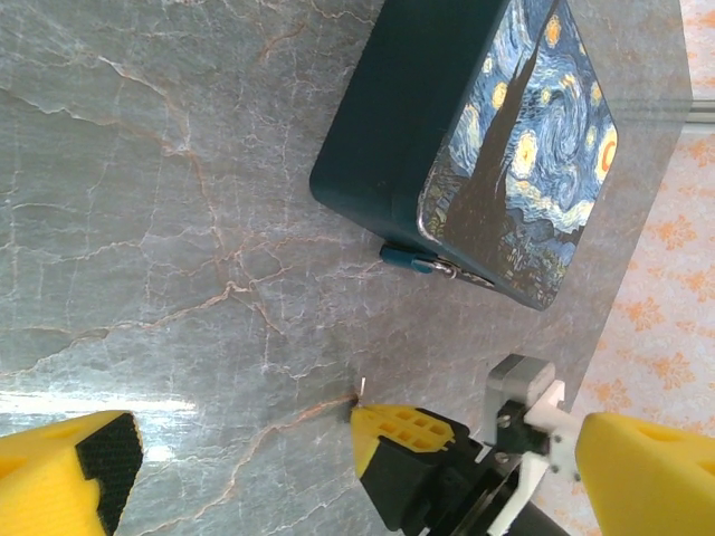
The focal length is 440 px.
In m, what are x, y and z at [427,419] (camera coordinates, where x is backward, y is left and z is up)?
(-0.278, -0.048, -0.095)

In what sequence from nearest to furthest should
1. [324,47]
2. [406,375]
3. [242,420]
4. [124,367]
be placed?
1. [124,367]
2. [324,47]
3. [242,420]
4. [406,375]

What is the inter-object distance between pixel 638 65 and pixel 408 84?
0.437 meters

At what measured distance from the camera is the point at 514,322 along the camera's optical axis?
442 mm

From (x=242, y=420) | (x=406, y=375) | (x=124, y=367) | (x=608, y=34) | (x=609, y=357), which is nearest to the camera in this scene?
(x=124, y=367)

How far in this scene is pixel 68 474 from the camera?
7.3cm

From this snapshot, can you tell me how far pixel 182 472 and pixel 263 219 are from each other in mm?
133

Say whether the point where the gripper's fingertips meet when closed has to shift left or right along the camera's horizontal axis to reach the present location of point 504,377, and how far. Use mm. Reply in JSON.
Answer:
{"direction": "right", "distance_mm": 73}

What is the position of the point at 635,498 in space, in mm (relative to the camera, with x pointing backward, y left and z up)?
(-76, -50, -40)

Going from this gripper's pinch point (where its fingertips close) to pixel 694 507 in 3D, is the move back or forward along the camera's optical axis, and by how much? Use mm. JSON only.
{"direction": "back", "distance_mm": 30}

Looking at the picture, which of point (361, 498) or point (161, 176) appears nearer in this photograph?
point (161, 176)

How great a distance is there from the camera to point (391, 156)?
0.185m

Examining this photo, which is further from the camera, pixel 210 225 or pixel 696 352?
pixel 696 352

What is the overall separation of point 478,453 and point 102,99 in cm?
24.8

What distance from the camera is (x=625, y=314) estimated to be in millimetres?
718

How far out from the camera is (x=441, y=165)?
6.72 inches

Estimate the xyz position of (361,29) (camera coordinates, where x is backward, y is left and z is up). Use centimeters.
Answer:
(-21.8, -0.5, 12.0)

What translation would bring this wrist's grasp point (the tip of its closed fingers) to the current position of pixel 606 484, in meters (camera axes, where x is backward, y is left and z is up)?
(0.009, -0.048, -0.007)

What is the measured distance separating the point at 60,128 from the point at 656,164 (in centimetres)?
73.6

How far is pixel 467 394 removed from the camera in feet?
1.361

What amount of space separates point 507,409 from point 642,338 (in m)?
0.624

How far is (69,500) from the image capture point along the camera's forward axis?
0.240 feet

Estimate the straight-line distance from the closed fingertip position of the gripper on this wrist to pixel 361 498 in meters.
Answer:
0.282

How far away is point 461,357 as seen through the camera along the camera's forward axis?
387 millimetres

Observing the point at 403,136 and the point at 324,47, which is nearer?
the point at 403,136

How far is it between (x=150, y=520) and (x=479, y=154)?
0.232 metres

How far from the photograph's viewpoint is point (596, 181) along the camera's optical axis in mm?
285
